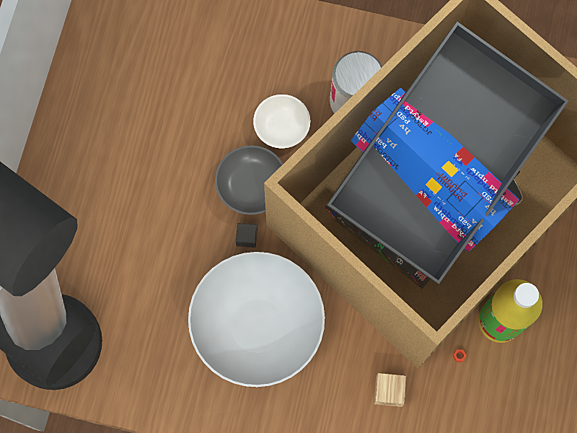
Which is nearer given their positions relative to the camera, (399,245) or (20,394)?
(399,245)

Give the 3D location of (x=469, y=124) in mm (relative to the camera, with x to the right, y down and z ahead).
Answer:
(238, -120, 1534)

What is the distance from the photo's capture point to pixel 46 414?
230.3cm

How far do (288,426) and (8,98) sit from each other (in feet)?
1.962

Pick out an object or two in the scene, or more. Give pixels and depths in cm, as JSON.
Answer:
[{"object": "box", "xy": [436, 169], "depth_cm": 149.2}, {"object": "bin", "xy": [477, 119], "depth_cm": 153.4}]

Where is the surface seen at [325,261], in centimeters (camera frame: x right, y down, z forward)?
(5.0, 6.1, 158.0)

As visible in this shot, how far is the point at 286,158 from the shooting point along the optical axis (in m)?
1.738

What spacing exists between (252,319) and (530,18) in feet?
3.927

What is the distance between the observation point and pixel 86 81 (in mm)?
1769

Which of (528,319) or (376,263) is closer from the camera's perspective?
(528,319)

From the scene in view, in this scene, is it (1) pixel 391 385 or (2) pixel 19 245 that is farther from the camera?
(1) pixel 391 385

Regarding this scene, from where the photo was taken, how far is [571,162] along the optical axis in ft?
5.692

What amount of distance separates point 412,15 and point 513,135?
106.7 cm

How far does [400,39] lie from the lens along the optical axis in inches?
70.40

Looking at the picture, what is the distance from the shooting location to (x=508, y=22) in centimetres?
156.3

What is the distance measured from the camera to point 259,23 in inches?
70.64

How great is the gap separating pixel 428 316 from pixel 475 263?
10.5 centimetres

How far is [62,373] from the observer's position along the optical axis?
1.567 m
